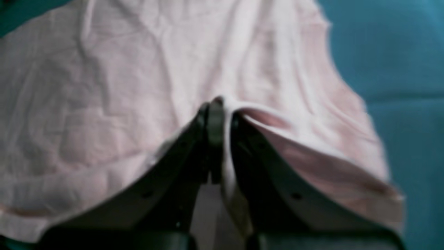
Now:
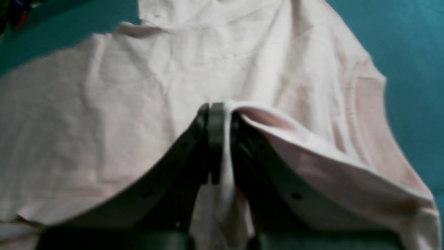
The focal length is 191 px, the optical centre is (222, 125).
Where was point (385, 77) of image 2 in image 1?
[328, 23]
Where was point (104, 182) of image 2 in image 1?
[110, 114]
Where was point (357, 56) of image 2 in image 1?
[309, 8]
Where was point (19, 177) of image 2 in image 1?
[29, 119]
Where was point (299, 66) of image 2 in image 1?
[267, 17]
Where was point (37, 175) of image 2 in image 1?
[46, 115]
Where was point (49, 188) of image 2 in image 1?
[59, 123]
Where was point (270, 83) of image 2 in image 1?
[245, 31]
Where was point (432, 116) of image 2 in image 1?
[357, 51]
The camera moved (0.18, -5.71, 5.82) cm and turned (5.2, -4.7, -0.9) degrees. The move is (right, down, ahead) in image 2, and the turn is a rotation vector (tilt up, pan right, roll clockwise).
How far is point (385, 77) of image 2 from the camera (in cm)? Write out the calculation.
Same point in image 1: (328, 23)
Lens distortion: small
Without the rotation = (328, 23) rotated by (-5.2, 4.7, 0.9) degrees = (346, 42)
Parallax in x = 346 - 385 = -39 px
Pixels from centre = 346 - 222 = 124 px
Depth = (focal length · move right - pixels from centre · move ahead) / parallax = (191 · 0.18 - 124 · 5.82) / (-39) = (34.38 - 721.68) / (-39) = -687.3 / (-39) = 17.6 cm
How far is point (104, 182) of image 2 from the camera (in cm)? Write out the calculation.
Same point in image 1: (110, 114)
Lens distortion: small
Without the rotation = (110, 114) rotated by (-5.2, 4.7, 0.9) degrees = (130, 130)
Parallax in y = 130 - 182 = -52 px
Pixels from centre = 130 - 125 = 5 px
Depth = (focal length · move down - pixels from centre · move ahead) / parallax = (191 · (-5.71) - 5 · 5.82) / (-52) = (-1090.61 - 29.1) / (-52) = -1119.71 / (-52) = 21.5 cm
